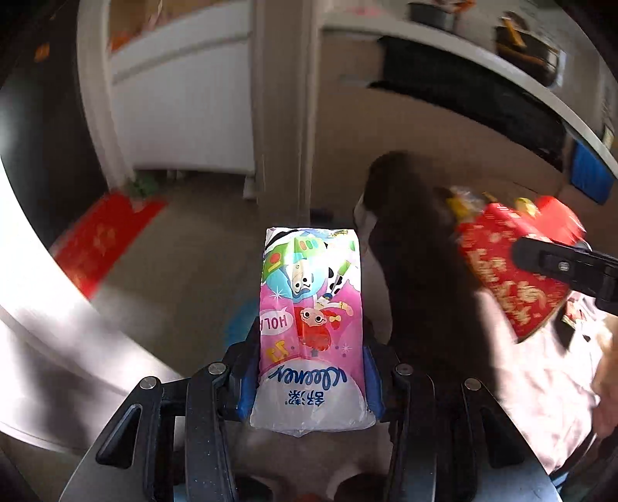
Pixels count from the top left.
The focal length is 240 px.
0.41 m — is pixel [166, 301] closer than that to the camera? No.
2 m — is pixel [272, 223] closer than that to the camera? Yes.
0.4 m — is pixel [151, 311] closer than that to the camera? No.
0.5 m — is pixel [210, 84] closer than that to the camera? No.
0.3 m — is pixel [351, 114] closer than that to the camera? No.
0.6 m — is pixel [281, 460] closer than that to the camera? Yes.
